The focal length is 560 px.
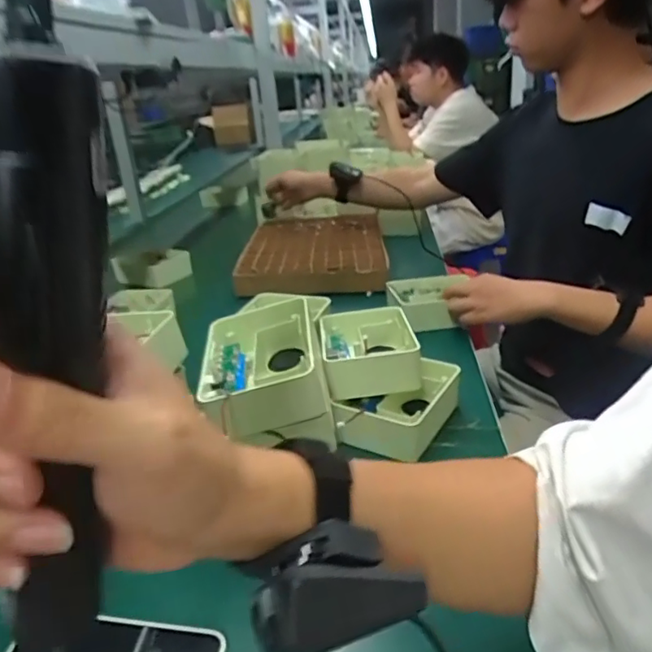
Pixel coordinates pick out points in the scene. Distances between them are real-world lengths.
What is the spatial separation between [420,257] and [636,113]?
2.007 ft

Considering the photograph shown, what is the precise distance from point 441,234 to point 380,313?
162.4cm

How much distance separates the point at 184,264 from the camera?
1190 mm

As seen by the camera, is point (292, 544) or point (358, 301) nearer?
point (292, 544)

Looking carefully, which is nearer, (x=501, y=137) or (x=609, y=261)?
(x=609, y=261)

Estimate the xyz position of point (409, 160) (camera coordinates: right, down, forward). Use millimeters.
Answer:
(228, -452, 1534)

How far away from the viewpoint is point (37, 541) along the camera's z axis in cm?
17.1

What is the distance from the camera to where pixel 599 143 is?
0.78 m

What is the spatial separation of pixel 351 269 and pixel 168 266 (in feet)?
1.33

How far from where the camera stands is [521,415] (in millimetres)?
937

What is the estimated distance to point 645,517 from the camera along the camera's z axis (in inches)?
10.45

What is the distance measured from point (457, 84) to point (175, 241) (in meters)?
1.24

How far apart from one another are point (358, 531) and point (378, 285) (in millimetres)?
824

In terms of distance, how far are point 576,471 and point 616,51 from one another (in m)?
0.72

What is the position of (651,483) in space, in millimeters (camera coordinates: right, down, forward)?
(150, 73, 259)

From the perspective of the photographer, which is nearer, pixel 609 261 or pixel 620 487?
pixel 620 487

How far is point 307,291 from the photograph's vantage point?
998 mm

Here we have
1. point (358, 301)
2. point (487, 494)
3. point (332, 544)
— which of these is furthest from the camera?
point (358, 301)

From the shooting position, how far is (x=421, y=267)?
131.1 cm

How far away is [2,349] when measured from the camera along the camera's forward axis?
16.6 centimetres

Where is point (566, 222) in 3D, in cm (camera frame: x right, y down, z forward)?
(34.4, -14.8, 80.4)

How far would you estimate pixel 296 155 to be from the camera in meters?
1.46

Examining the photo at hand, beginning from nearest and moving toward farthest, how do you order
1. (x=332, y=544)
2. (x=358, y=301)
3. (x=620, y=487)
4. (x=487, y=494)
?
(x=332, y=544), (x=620, y=487), (x=487, y=494), (x=358, y=301)
